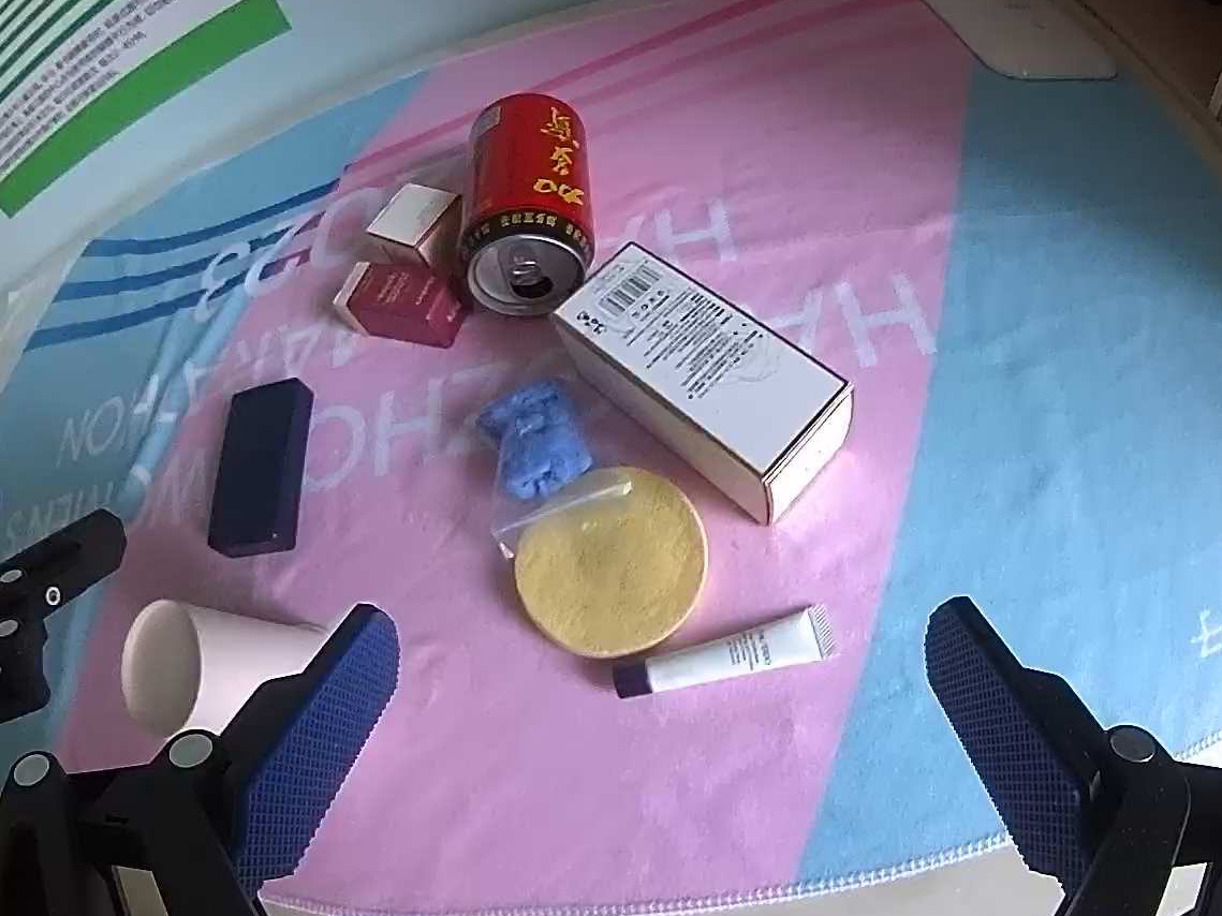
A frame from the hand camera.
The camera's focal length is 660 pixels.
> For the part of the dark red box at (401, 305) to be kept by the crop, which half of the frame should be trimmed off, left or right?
right
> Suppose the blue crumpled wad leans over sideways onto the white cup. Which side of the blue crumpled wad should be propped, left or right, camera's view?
left
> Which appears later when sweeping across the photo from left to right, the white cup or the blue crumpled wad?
the blue crumpled wad
